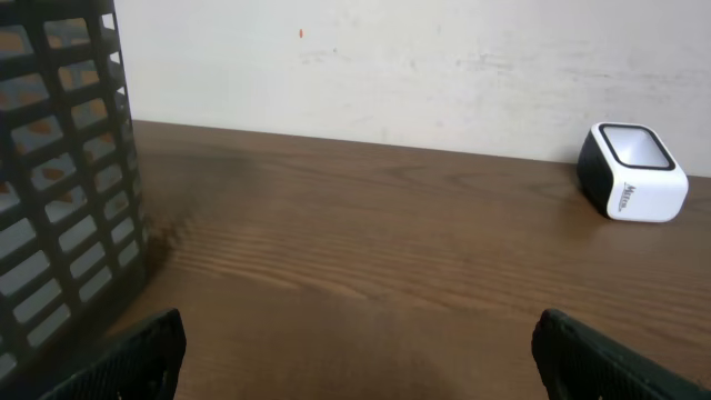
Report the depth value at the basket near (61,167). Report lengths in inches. 8.1in or so.
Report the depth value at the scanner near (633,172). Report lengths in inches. 16.5in or so.
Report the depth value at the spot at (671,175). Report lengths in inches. 16.5in or so.
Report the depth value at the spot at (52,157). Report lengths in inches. 7.8in or so.
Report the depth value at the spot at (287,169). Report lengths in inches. 20.6in or so.
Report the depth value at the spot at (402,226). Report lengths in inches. 16.4in or so.
